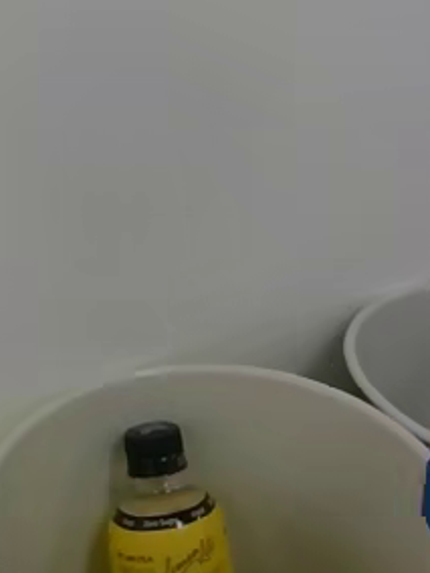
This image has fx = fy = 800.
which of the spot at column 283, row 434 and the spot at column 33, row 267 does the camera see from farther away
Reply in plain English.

In terms of distance to the camera, between the spot at column 283, row 434 and the spot at column 33, row 267 the larger belongs to the spot at column 283, row 434.

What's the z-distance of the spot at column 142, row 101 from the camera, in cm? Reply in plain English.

Measured from the camera, the spot at column 142, row 101 is 37.0cm away.

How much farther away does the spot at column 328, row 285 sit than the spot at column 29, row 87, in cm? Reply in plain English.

The spot at column 328, row 285 is farther from the camera than the spot at column 29, row 87 by 14.0cm.

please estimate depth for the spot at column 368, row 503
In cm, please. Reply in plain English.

From the look of it, the spot at column 368, row 503 is 39.3cm from the camera.

